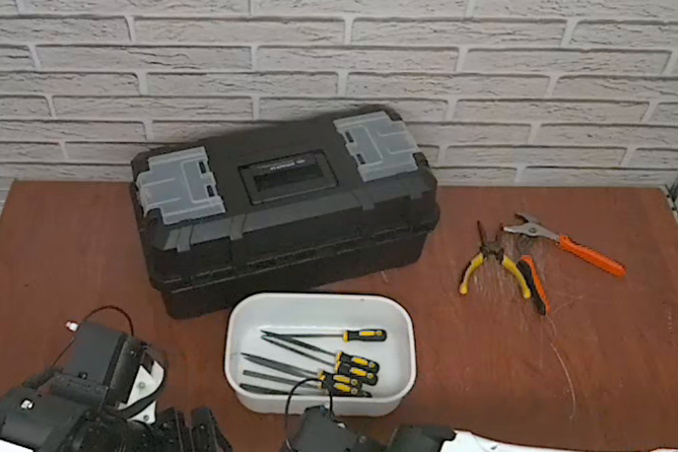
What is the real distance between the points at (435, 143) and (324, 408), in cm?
59.3
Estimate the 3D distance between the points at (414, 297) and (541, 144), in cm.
35.2
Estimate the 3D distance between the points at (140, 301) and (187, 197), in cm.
20.2
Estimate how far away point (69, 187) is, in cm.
124.0
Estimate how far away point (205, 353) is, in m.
1.028
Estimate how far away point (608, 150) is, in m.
1.215
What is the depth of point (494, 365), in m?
1.017
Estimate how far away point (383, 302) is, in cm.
100.5
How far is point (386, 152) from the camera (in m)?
1.027
